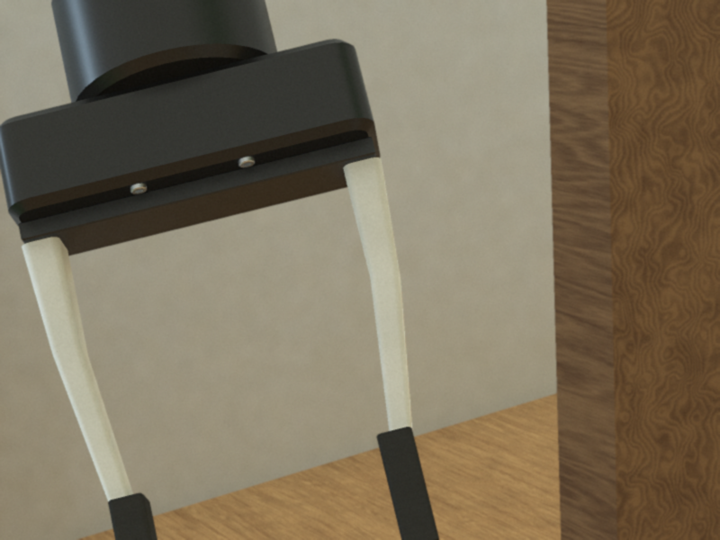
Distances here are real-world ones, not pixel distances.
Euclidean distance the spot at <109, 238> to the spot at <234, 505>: 3.57 metres
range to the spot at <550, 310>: 4.86 metres
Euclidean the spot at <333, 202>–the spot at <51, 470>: 0.88 metres
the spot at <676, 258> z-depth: 2.37 metres
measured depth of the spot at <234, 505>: 4.16 metres
